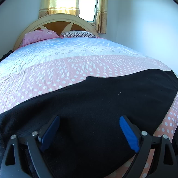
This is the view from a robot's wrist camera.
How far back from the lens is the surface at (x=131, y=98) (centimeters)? About 15.7cm.
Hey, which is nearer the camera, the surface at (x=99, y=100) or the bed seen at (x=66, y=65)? The surface at (x=99, y=100).
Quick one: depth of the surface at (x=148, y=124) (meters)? About 0.108m.
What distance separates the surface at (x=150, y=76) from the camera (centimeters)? About 23.6cm.
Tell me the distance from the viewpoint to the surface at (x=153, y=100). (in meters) About 0.154m.
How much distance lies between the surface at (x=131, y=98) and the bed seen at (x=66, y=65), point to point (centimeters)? About 23.1cm.
